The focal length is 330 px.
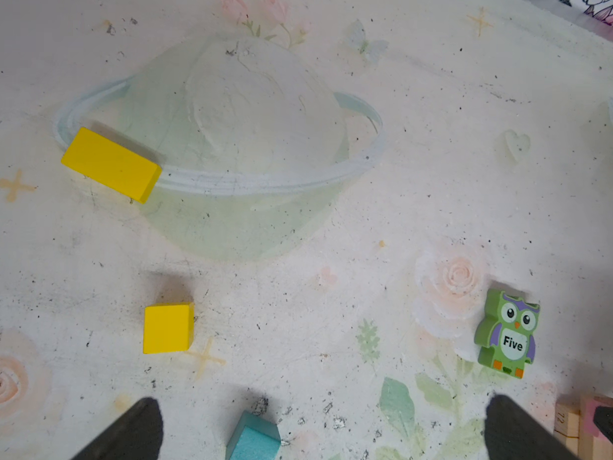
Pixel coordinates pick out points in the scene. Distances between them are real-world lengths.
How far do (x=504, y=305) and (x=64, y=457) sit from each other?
0.376 metres

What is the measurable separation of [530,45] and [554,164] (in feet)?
0.440

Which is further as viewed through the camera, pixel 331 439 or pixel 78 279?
pixel 331 439

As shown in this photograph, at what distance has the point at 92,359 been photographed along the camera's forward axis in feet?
0.857

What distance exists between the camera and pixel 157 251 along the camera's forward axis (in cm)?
27.8

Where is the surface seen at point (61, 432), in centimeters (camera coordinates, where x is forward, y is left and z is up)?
(25.2, 17.5, -13.6)

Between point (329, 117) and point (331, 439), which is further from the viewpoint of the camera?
point (329, 117)

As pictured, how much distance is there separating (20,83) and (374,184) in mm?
298

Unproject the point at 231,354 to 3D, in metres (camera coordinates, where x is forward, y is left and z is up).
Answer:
(0.279, 0.060, -0.095)

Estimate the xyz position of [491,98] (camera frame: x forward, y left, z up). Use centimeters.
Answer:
(35.7, -20.5, 13.6)

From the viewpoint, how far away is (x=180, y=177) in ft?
0.944

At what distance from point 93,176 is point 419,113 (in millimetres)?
296

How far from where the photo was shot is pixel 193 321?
0.264 meters

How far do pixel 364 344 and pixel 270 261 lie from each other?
0.110 m

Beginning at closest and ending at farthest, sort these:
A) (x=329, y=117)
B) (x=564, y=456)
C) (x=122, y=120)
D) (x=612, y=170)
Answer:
(x=564, y=456) < (x=122, y=120) < (x=329, y=117) < (x=612, y=170)

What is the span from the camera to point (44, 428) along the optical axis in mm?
251

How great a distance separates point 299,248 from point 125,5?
245mm

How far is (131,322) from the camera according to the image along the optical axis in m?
0.269

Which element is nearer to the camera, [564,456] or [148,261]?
[564,456]

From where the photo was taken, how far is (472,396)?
31.4 centimetres

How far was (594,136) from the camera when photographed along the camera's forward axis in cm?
37.9

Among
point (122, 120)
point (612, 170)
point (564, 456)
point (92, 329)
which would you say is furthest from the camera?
point (612, 170)

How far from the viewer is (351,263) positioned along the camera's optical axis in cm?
30.6
